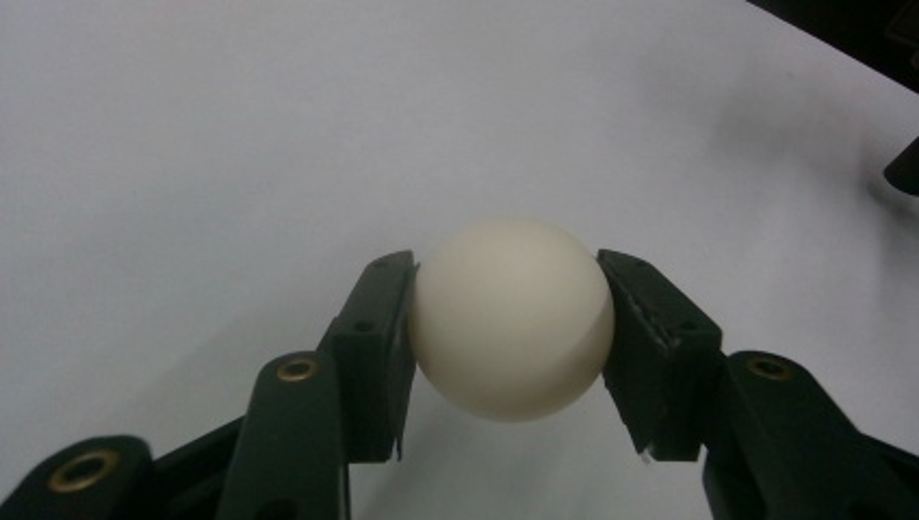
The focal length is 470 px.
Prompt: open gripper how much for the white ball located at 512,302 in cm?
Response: 3.3 cm

